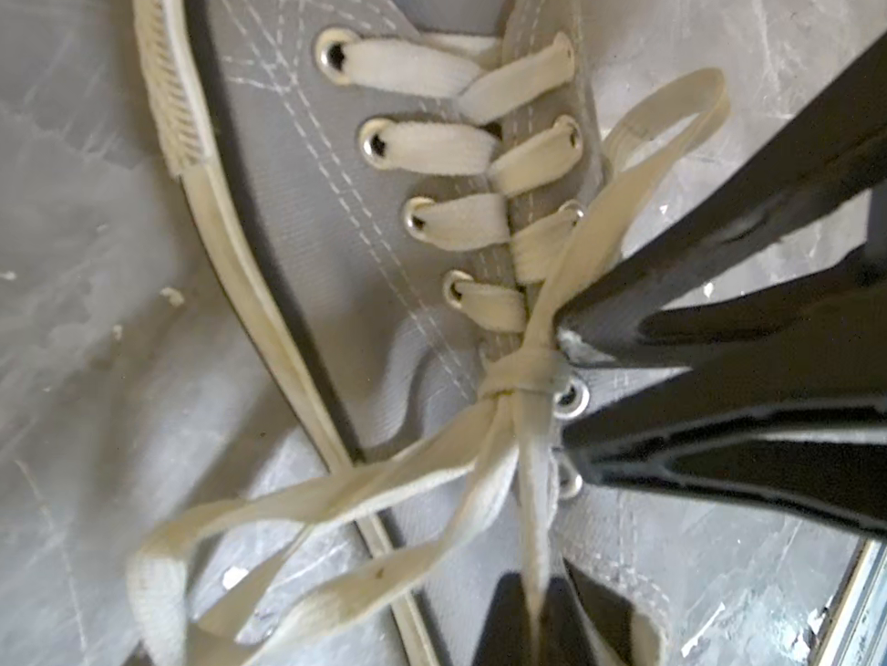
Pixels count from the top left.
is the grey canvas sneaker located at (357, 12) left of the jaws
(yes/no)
yes
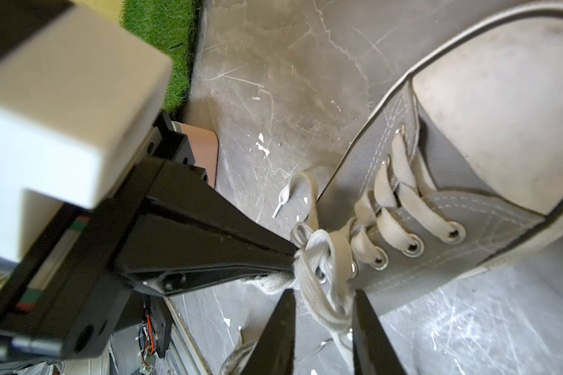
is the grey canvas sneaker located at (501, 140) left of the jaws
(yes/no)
no
